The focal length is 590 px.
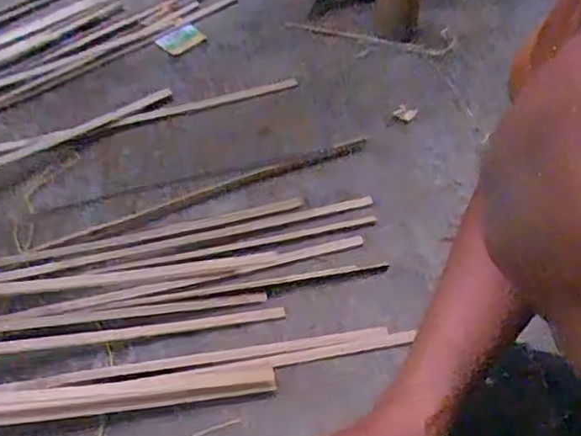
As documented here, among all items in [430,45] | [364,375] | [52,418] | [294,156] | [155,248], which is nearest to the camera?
[52,418]

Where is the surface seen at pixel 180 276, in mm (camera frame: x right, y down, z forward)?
(-115, 61, 610)

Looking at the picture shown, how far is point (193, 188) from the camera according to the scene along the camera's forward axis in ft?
2.218

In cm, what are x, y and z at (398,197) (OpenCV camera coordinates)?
(12.4, -2.4, 69.1)

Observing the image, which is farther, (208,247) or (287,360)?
(208,247)

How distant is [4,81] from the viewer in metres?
0.755

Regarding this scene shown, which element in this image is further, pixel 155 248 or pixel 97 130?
pixel 97 130

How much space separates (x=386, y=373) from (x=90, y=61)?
55.8 centimetres

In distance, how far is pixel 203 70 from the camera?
0.802m

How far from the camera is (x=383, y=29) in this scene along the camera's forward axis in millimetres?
842

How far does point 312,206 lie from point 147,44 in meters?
0.354

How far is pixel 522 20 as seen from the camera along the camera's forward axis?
0.864m

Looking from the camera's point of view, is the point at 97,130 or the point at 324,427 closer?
the point at 324,427

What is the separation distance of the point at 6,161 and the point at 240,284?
325 millimetres

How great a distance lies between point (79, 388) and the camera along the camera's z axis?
1.719 ft

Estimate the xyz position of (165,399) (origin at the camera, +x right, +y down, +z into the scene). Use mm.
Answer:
(-116, 167, 539)

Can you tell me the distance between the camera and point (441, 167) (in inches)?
28.67

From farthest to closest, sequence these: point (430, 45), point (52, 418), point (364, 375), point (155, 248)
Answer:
point (430, 45), point (155, 248), point (364, 375), point (52, 418)

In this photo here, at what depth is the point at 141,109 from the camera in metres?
0.745

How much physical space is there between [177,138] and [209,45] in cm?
16.7

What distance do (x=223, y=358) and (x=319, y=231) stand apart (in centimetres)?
18.2

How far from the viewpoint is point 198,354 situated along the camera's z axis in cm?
57.0

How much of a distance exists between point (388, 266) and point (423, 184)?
11.8cm
